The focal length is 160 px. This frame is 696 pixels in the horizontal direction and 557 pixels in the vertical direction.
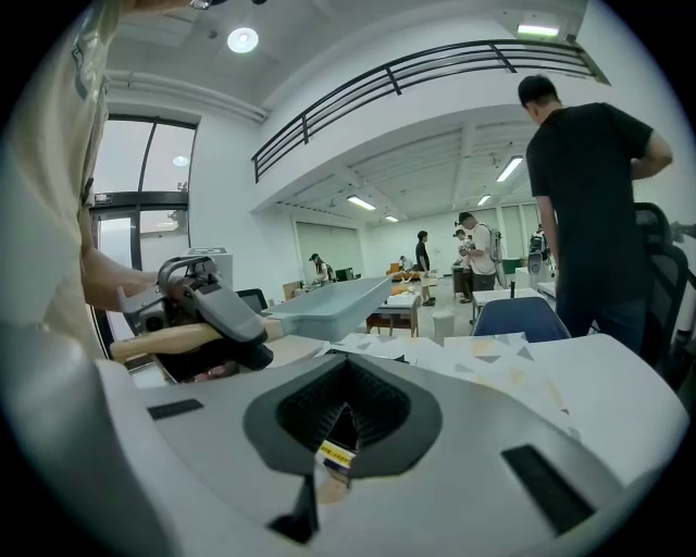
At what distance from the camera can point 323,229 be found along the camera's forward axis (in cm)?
462.7

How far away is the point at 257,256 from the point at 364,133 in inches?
108.77

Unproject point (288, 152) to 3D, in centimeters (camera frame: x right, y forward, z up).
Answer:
(-98.7, 230.1, 206.3)

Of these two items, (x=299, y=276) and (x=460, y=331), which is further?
(x=299, y=276)

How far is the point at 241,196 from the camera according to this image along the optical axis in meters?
2.710

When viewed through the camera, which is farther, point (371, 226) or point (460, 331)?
point (371, 226)

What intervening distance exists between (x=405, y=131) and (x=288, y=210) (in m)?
3.021

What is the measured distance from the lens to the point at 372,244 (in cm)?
572.8

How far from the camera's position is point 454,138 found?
1.671 m

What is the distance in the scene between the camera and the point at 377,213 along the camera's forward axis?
520.8 centimetres

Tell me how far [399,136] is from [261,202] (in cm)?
246.4

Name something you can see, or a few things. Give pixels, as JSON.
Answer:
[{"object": "pan", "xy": [325, 305]}]

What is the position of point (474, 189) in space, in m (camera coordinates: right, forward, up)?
(3.325, 3.356, 2.228)

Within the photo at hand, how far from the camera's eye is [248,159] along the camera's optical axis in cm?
275.1

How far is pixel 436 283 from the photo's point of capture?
4720 mm

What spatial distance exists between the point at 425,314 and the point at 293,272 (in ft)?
9.669

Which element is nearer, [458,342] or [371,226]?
[458,342]

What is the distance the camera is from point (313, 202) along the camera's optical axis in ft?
12.307
